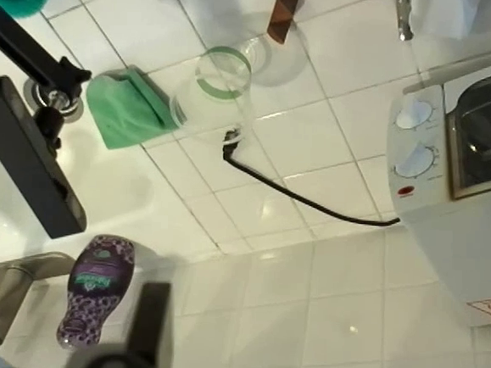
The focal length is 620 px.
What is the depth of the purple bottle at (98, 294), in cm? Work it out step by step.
True size: about 8.8 cm
Edges: (68, 284), (119, 301)
Size in the image = sqrt((119 - 68)^2 + (301 - 284)^2) = 54 px
Depth = focal length * true size / size in the image = 620 * 8.8 / 54 = 101.0 cm
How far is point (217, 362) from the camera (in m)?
0.932
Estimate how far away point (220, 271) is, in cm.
105.2
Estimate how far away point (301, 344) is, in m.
0.882
